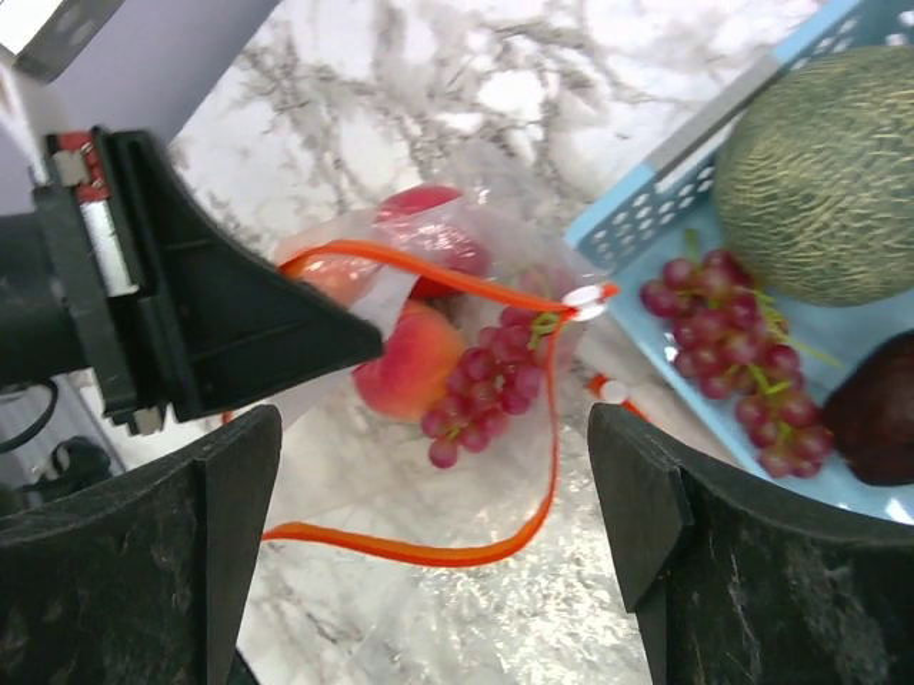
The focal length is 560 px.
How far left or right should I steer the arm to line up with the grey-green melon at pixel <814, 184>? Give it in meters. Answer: Right by 0.157 m.
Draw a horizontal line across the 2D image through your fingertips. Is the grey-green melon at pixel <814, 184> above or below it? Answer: Above.
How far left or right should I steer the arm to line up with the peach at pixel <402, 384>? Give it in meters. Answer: Left by 0.026 m.
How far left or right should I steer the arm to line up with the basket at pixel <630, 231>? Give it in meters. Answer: Right by 0.111 m.
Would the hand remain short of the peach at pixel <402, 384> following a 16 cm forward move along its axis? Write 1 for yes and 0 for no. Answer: 0
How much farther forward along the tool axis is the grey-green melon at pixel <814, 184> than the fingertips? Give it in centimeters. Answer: Around 11.7 cm.
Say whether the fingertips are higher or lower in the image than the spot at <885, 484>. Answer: Higher.
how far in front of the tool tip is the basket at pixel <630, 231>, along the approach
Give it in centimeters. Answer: Around 18.0 cm.
